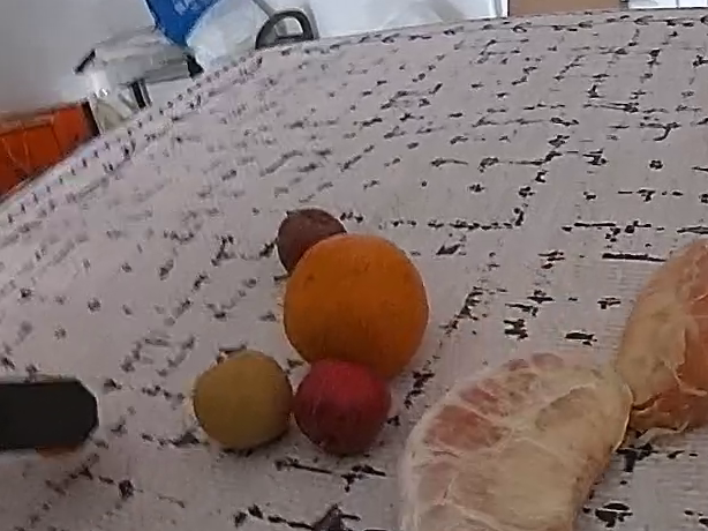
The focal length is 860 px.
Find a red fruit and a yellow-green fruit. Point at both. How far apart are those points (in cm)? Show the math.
Red fruit: at (340, 404), depth ≈ 20.9 cm
Yellow-green fruit: at (243, 394), depth ≈ 21.5 cm
Offset across the image ≈ 2.7 cm
Depth offset = 21.5 - 20.9 = 0.6 cm
Straight-line distance = √(offset across the image² + depth offset²) = √(2.7² + 0.6²) = 2.8 cm
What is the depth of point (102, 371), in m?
0.28
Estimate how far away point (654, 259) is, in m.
0.27
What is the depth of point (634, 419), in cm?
20.4
